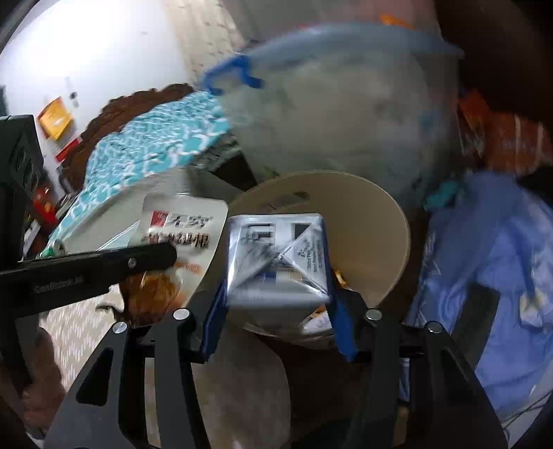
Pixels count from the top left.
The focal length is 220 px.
What's the additional depth of pixel (174,77) compared with pixel (322,168)?
1.475 metres.

How far is pixel (333,231) away from pixel (288,147)?
0.144 metres.

Tell me how far into the scene pixel (127,114) sits, measured from the camera.
1.613 metres.

Which is the closer of the two, pixel (333,231) or pixel (143,259)?
Pixel (143,259).

Tell me the distance from the viewpoint to pixel (140,70).
1.489 metres.

Can you tell how far pixel (288,147) is from the camera?
0.315 metres.

